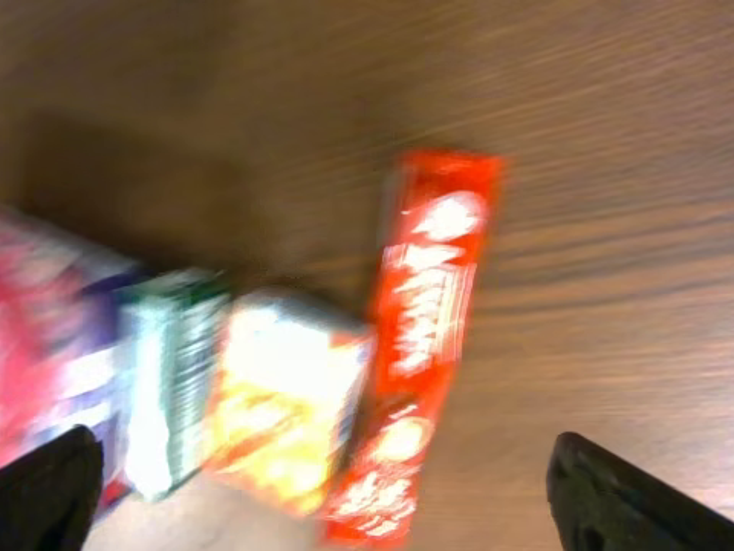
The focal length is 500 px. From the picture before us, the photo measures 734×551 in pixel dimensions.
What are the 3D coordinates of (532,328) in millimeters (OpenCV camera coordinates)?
(58, 19, 181)

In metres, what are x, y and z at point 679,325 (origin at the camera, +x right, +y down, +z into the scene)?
(0.099, 0.016, 0.166)

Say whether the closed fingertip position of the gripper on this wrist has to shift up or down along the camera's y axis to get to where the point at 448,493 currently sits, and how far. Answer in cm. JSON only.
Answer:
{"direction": "down", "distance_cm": 5.2}

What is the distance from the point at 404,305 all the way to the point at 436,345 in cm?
1.8

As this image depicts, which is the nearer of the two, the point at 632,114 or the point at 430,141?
the point at 632,114

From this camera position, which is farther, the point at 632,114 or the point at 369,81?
the point at 369,81

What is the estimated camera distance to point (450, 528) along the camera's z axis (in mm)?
202

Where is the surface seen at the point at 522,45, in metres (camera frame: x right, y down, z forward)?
(0.051, -0.076, 0.168)

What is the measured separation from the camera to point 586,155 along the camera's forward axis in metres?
0.167

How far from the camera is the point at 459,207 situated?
0.173 meters

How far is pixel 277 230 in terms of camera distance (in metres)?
0.209

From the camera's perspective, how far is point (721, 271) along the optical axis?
0.160 m

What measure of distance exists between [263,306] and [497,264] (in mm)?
88

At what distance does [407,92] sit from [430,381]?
0.107m

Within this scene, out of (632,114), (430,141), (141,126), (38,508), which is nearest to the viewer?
(38,508)

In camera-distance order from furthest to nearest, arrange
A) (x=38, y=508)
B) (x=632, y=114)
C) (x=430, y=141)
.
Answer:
(x=430, y=141) → (x=632, y=114) → (x=38, y=508)

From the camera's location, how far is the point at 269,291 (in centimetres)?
21.4

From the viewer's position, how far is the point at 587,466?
8.5cm

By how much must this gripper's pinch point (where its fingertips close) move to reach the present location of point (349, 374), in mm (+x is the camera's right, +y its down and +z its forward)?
(2, 2, 88)

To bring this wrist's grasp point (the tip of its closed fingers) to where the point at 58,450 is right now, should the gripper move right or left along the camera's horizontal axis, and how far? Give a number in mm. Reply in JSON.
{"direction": "left", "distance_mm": 42}

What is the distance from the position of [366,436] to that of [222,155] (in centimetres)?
13.3

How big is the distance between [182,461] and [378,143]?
156 mm

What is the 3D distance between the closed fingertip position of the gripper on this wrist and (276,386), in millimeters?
96

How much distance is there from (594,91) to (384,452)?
0.146m

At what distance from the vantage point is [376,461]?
0.639 feet

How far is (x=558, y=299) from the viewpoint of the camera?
17.6 cm

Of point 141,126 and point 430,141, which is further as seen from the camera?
point 141,126
